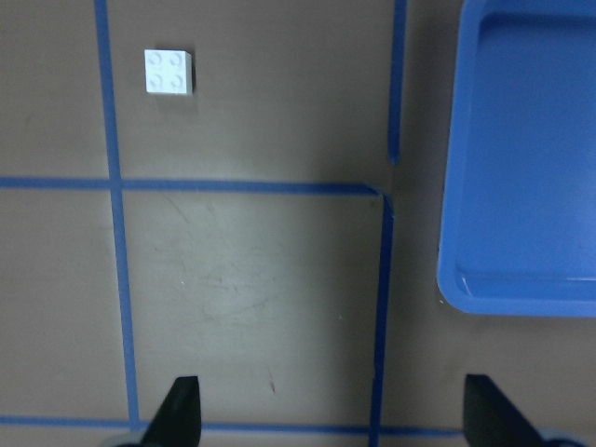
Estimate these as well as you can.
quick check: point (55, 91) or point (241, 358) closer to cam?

point (55, 91)

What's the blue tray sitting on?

the grey surface with blue lines

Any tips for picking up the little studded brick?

Center the jaws over it and grip it gently by two opposite flat sides.

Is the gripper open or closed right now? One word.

Open

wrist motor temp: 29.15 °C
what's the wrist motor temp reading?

29.15 °C

